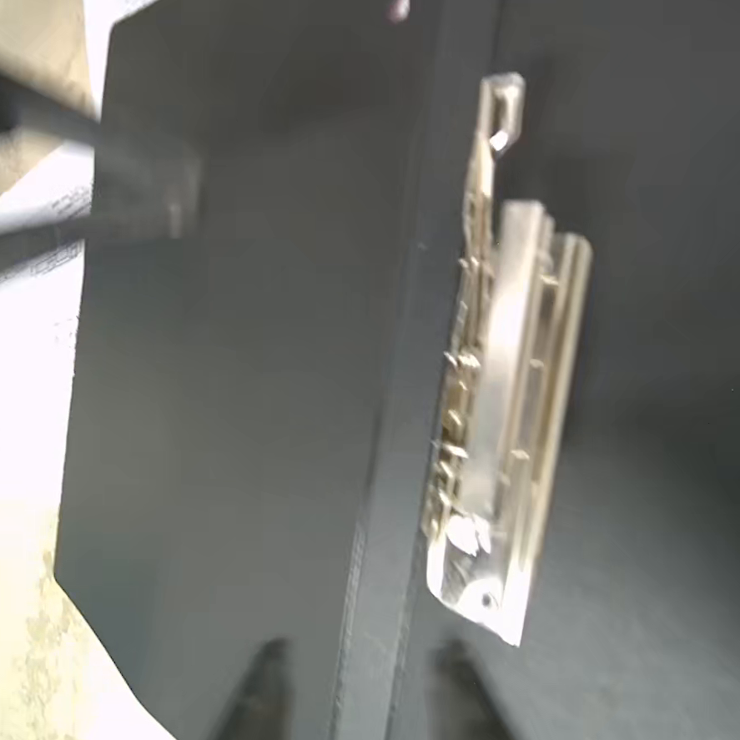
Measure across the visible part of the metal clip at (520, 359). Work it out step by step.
Real span ≈ 3.4 cm
Endpoints: (449, 350), (572, 367)
Apparent span = √((572 - 449)² + (367 - 350)²) = 124 px
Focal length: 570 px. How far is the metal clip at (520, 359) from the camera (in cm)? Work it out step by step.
Depth = focal length · real span / apparent span = 570 · 3.4 / 124 = 15.6 cm
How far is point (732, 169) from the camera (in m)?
0.12
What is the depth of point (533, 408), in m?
0.15
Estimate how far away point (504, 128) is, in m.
0.15
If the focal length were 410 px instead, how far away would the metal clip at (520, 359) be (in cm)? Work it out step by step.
Depth = focal length · real span / apparent span = 410 · 3.4 / 124 = 11.2 cm
